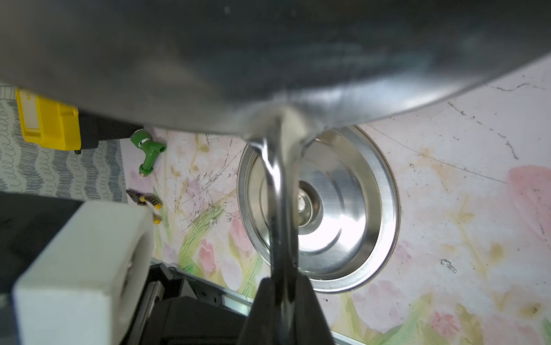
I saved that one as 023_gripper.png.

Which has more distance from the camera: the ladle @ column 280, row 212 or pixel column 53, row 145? Pixel column 53, row 145.
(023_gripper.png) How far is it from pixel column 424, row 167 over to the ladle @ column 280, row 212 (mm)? 245 mm.
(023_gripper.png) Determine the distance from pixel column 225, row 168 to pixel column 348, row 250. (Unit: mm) 253 mm.
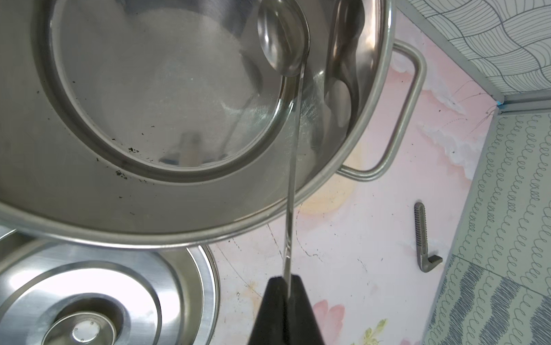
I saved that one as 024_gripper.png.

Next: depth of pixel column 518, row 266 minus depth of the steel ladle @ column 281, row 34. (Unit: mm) 214 mm.
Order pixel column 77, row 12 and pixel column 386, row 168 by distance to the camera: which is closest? Pixel column 386, row 168.
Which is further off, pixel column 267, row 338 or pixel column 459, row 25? Pixel column 459, row 25.
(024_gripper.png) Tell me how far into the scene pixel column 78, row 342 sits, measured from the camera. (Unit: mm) 247 mm.
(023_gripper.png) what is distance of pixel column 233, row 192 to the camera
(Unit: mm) 441 mm.
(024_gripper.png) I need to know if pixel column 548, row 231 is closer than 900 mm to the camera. Yes.
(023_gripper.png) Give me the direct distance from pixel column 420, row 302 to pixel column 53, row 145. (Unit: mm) 662 mm.
